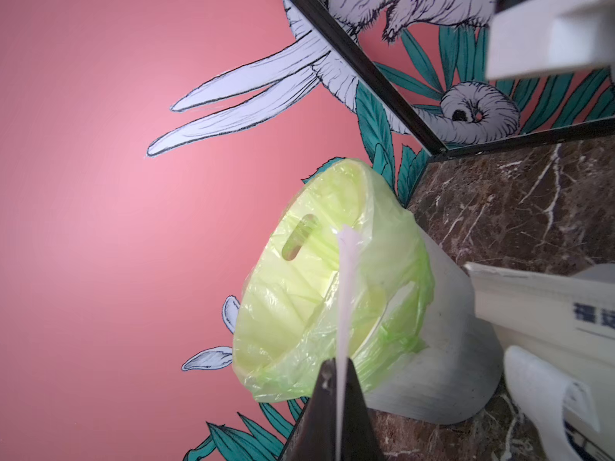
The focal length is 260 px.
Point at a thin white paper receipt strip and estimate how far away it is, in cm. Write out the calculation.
Position in the image: (545, 391)
Edges: (525, 415), (581, 382)
Apparent size = √((581 − 525)² + (415 − 382)²) = 65 px
Real size ≈ 2.5 cm
Distance from the camera = focal length × real size / apparent size = 260 × 2.5 / 65 = 10.0 cm
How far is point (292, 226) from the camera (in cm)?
43.9
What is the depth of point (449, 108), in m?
0.619
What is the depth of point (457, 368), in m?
0.294
